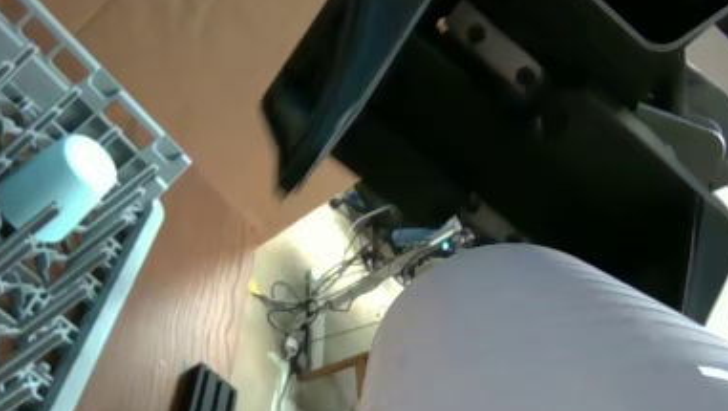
Query: So how far away from us is pixel 549,192 in this picture? Answer in millimetres. Reply in plain English.
Result: It's 196mm away.
Query: Guess how far pixel 333,339 is from the lens. Answer in millimetres. Reply in plain English.
Result: Its depth is about 2683mm.
Query: What distance is pixel 526,194 from the camera at? Answer in millimetres. Reply in plain English.
Result: 198mm, roughly.
Query: how far between pixel 526,194 and pixel 453,121
Answer in millimetres. Reply in plain English.
Result: ~33mm
Query: What's the distance between pixel 295,264 and pixel 320,343? Answer in millimetres. Reply in plain English.
Result: 486mm
